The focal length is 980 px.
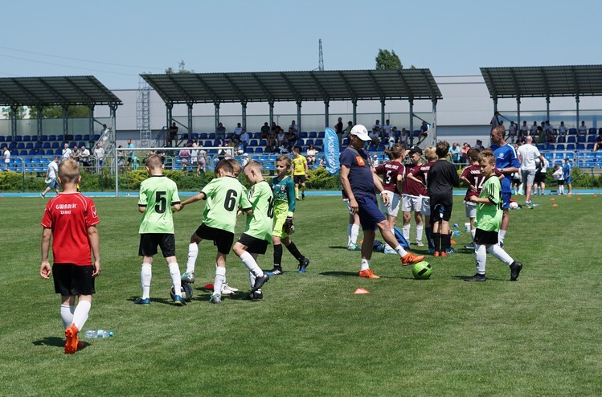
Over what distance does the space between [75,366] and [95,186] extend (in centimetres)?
3919

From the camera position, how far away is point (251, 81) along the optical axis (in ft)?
180

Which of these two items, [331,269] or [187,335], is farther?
[331,269]

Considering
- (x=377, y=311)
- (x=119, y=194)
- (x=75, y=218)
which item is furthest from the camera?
(x=119, y=194)

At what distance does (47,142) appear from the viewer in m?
59.1

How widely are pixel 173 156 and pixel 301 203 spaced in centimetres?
1619

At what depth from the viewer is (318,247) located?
18231mm

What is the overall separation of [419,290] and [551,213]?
563 inches

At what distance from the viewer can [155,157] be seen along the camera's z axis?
11.4 metres

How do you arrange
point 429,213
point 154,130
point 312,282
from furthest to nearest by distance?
point 154,130 → point 429,213 → point 312,282

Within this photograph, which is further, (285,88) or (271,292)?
(285,88)

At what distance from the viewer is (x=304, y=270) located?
1459cm

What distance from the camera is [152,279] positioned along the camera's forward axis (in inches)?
556

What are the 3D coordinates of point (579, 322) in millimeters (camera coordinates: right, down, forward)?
(2909, 1296, 10225)

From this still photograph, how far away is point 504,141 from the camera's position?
691 inches

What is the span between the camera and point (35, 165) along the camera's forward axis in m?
51.0

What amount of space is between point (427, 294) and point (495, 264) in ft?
11.3

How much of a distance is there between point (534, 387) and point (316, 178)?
3806 centimetres

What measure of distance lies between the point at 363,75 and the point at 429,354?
45.4 meters

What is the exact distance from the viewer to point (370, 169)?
45.1 ft

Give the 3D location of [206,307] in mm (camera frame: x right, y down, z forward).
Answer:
(-1114, 1279, 11412)

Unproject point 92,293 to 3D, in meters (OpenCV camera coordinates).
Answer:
(-1.95, 0.89, 9.05)
